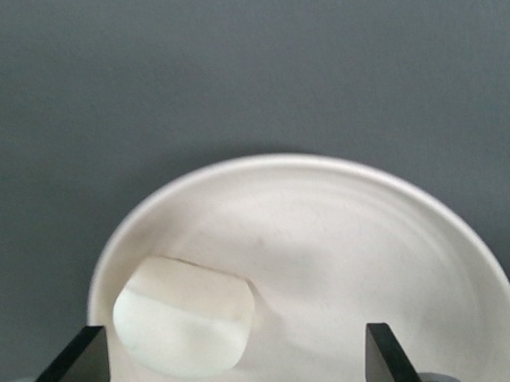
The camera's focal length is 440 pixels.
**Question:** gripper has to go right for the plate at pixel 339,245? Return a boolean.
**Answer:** True

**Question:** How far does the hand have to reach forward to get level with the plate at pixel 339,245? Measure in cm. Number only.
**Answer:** 4.1

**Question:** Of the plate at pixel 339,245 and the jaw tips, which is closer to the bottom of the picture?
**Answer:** The jaw tips

